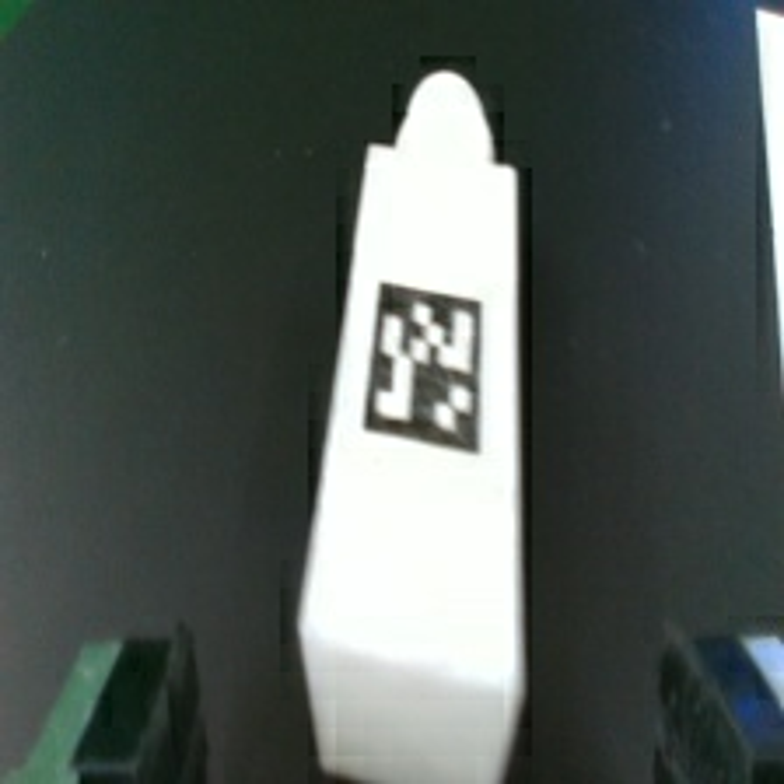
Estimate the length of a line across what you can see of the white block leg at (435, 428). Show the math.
Real size ≈ 3.0 cm
Edges: (331, 430), (517, 428)
Apparent size = √((517 - 331)² + (430 - 428)²) = 186 px
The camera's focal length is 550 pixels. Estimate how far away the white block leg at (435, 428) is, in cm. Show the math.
Depth = focal length × real size / apparent size = 550 × 3.0 / 186 = 8.9 cm
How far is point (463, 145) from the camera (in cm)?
12.6
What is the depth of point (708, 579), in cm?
11.4
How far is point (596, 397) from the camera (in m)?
0.13
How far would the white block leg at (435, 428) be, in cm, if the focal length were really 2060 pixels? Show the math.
Depth = focal length × real size / apparent size = 2060 × 3.0 / 186 = 33.2 cm
